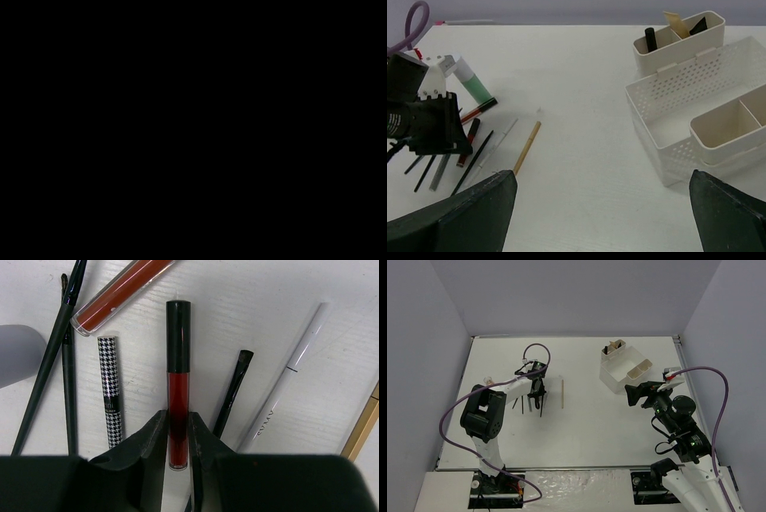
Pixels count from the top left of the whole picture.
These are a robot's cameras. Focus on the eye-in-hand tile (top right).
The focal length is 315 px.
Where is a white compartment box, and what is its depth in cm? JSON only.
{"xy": [683, 157], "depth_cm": 37.5}
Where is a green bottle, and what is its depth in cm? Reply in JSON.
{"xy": [472, 83], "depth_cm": 59.0}
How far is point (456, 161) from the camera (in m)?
0.564
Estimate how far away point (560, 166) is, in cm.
50.8
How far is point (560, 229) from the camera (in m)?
0.444
